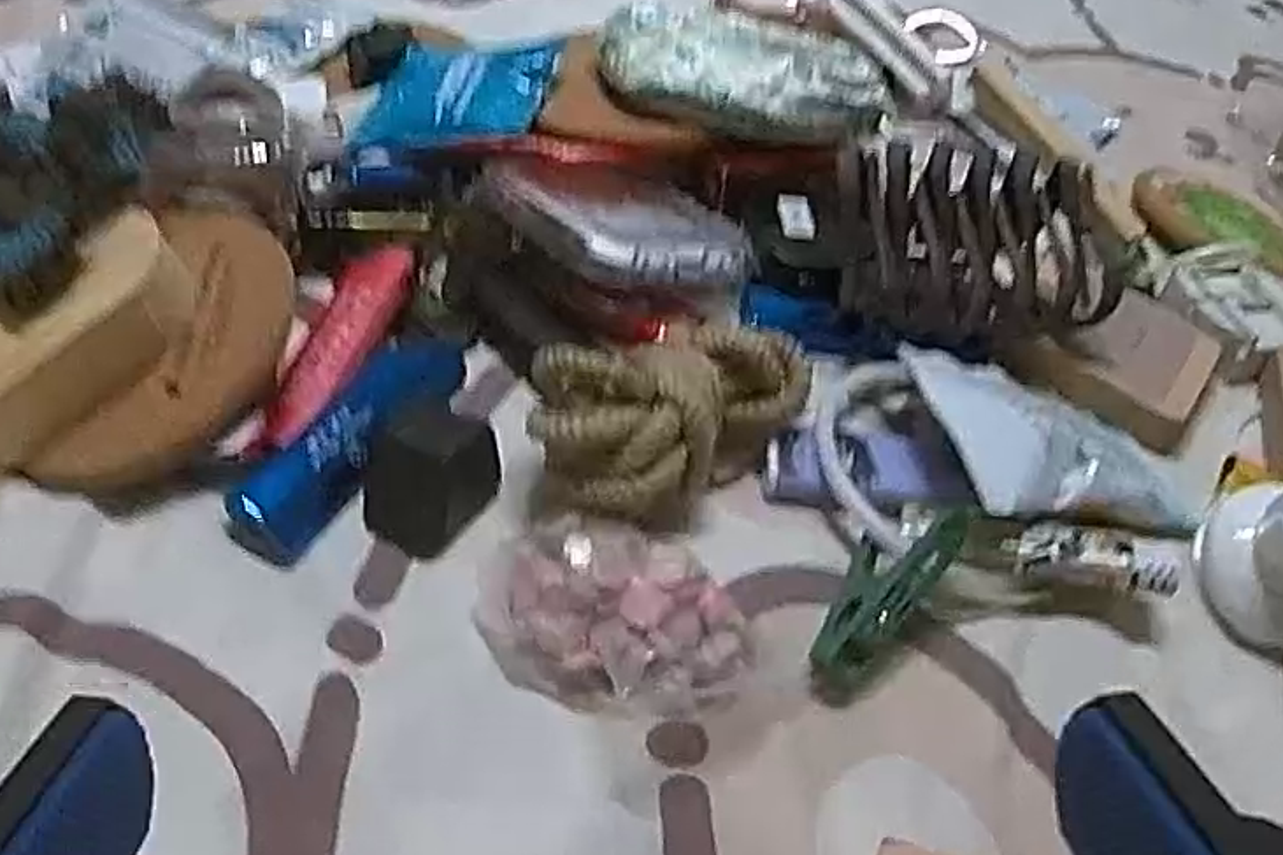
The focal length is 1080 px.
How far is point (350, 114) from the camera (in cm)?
37.1
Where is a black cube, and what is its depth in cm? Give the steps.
Location: (434, 466)
Opposite edges: (395, 545), (460, 415)
Apparent size = sqrt((460 - 395)^2 + (545 - 415)^2) = 145 px
Actual size ≈ 3.6 cm
Distance from the camera = focal length * actual size / apparent size = 1080 * 3.6 / 145 = 26.8 cm
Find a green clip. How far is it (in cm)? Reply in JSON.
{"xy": [873, 608], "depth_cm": 24.2}
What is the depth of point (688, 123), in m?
0.36
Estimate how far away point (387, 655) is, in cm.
23.7
